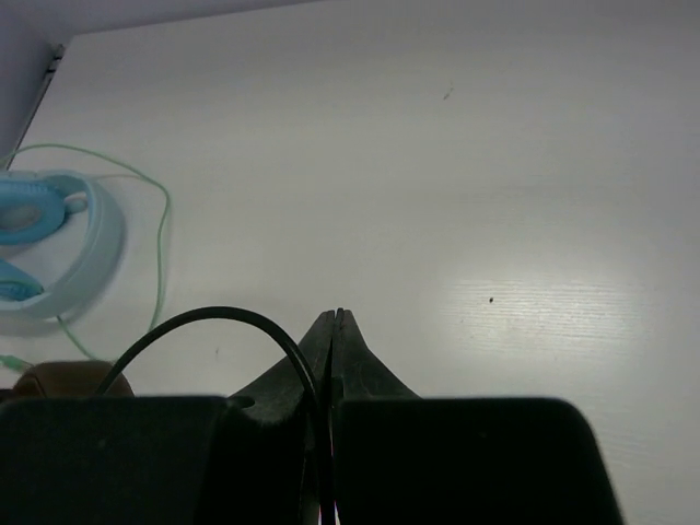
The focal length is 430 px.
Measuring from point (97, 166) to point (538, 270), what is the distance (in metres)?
0.58

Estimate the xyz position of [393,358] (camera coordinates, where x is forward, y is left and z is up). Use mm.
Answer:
(398, -38, -85)

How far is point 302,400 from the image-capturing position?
0.248 ft

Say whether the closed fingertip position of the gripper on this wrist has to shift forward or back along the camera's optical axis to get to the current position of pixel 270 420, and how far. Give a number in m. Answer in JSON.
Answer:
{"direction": "back", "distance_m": 0.108}

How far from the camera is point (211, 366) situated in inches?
17.34

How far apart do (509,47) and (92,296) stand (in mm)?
572

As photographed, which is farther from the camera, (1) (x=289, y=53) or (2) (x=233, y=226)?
(1) (x=289, y=53)

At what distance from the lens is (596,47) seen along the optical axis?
46.8 centimetres

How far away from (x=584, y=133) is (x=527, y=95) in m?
0.07

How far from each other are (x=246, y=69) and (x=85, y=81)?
287 millimetres

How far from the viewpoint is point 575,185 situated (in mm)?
416

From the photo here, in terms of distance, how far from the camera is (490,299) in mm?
396

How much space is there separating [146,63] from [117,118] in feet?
0.34

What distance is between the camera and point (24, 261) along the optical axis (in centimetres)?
55.9

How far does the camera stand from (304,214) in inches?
18.92

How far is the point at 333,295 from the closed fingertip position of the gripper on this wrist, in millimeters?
288

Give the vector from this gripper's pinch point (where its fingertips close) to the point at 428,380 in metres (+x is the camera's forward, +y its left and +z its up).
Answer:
(0.234, -0.073, -0.082)

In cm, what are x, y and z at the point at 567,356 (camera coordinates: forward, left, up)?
(36.2, -18.1, -7.6)

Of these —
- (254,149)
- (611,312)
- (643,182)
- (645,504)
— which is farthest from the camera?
(254,149)

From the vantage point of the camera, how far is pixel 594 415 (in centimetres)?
34.2

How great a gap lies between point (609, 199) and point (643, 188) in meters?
0.03

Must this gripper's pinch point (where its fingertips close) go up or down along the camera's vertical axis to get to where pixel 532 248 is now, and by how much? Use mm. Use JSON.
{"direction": "up", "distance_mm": 35}

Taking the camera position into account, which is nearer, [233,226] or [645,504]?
[645,504]

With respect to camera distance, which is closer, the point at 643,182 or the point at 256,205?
the point at 643,182

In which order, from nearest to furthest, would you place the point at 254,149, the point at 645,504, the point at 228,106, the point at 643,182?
the point at 645,504
the point at 643,182
the point at 254,149
the point at 228,106

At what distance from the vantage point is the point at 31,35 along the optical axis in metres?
0.73

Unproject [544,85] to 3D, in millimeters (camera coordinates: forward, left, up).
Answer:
(466, -209, 196)
